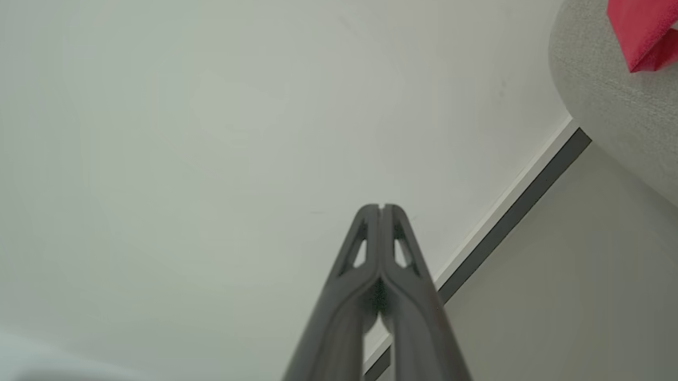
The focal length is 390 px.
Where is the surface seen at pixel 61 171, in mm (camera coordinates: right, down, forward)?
(-467, -32, 701)

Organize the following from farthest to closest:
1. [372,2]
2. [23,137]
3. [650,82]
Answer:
[23,137] → [372,2] → [650,82]

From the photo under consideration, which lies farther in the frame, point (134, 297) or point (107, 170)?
point (134, 297)

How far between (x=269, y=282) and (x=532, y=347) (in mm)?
508

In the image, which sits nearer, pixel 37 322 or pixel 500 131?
pixel 500 131

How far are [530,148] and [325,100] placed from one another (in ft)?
1.224

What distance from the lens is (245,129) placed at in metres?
0.658

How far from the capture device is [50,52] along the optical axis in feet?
1.987

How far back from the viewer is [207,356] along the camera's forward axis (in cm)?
92.4

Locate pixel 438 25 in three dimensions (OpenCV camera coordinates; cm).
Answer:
(14.7, -24.9, 57.1)

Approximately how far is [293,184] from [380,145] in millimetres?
170

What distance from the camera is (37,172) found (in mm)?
702

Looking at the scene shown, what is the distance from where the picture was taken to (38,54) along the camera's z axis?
0.607 meters

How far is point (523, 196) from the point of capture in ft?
2.299

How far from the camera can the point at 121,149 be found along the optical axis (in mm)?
679

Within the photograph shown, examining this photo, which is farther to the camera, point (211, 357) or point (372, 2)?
point (211, 357)

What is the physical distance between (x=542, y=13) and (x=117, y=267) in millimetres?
882

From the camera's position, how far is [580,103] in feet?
1.054

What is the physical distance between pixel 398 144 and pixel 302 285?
1.189 ft

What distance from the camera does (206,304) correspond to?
33.26 inches

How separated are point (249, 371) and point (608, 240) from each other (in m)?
0.819

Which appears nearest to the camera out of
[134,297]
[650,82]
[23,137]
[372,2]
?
[650,82]

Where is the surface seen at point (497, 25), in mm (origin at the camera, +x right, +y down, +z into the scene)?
(239, -253, 568)
